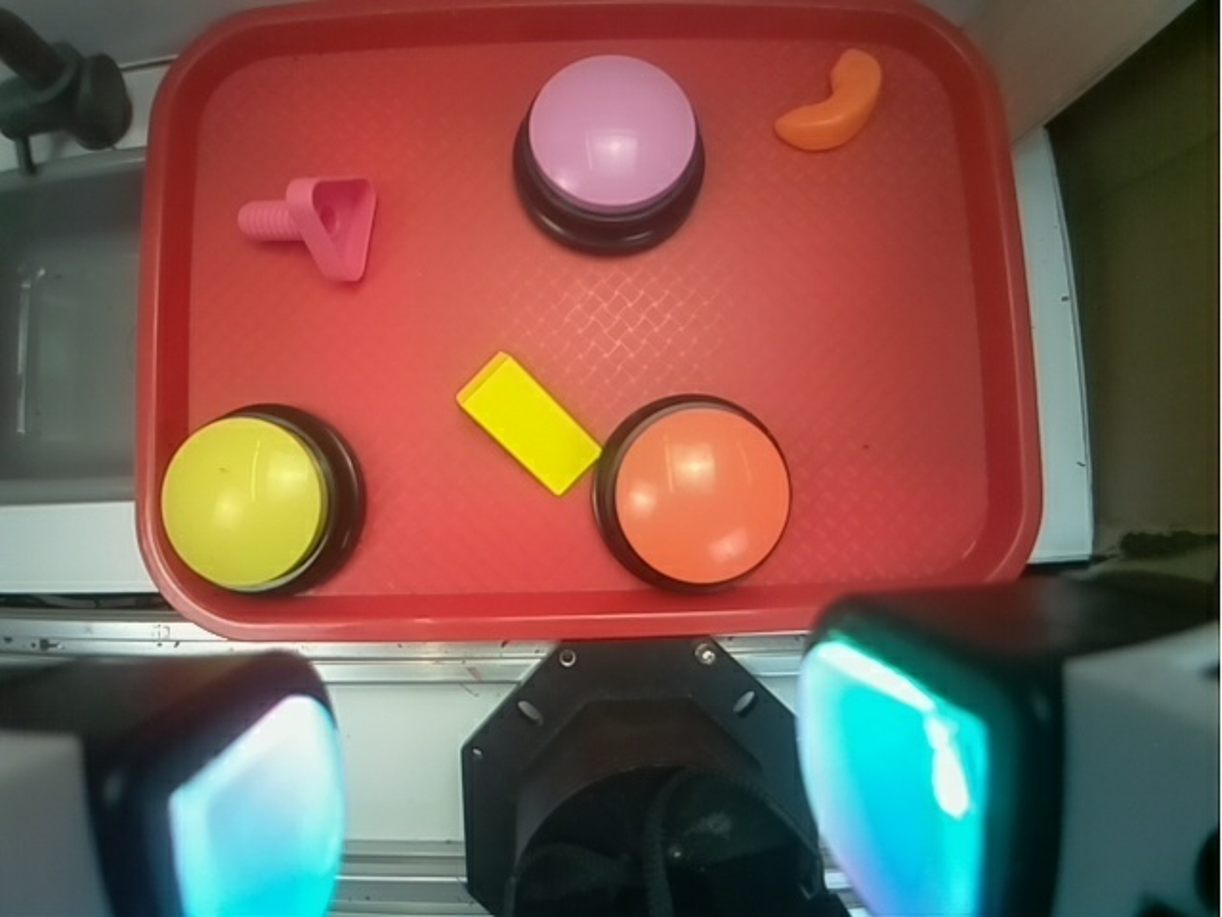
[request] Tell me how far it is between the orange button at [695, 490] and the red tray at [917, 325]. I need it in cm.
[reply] 14.9 cm.
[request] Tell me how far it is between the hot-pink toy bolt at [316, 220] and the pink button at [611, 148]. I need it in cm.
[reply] 13.4 cm.
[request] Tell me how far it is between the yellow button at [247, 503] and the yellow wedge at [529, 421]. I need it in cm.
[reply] 12.3 cm.
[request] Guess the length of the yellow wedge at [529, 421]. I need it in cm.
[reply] 6.6 cm.
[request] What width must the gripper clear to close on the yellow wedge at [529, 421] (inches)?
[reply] 1.3 in.
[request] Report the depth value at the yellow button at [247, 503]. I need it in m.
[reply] 0.252 m.
